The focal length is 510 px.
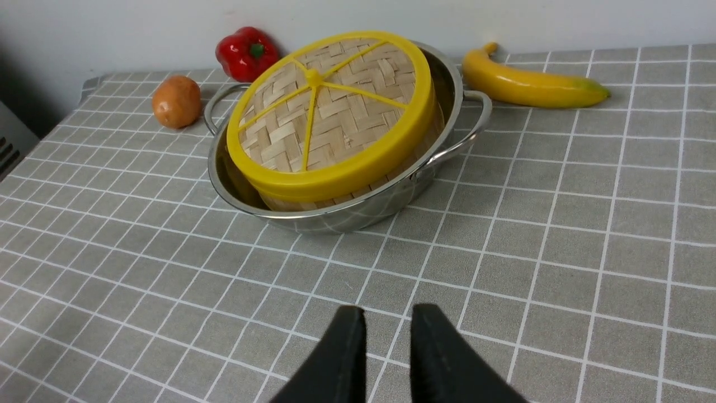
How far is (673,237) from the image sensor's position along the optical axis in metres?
0.401

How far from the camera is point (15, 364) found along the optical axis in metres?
0.567

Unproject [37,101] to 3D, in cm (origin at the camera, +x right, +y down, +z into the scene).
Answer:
(-73.0, -24.2, 112.3)

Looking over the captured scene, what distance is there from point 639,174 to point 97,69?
929 millimetres

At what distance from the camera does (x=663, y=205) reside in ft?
1.387

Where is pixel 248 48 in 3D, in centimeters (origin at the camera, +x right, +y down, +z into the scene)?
(-17.2, -23.2, 73.0)

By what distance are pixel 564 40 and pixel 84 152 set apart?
0.742 m

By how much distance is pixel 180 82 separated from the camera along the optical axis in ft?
2.357

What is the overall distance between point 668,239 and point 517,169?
14.9 cm

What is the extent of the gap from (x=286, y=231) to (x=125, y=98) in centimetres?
53.9

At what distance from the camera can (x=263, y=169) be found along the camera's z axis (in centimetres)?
50.5

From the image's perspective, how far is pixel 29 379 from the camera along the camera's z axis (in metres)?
0.545

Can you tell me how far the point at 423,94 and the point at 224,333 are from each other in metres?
0.303

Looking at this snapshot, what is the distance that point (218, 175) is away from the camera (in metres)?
0.538

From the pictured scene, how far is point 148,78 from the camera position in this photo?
92.5 cm

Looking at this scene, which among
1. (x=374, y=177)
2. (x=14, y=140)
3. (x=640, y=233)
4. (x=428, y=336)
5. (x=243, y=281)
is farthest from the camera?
(x=14, y=140)

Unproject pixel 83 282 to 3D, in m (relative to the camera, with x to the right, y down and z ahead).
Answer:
(-0.344, 0.086, 0.615)

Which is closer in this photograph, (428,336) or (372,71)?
(428,336)

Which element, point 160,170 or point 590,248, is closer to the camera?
point 590,248

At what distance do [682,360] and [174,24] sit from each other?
2.566ft

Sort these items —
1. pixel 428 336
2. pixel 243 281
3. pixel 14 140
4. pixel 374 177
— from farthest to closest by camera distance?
pixel 14 140 > pixel 243 281 > pixel 374 177 > pixel 428 336

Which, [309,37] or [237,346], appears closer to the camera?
[237,346]

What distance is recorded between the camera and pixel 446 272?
1.495 ft
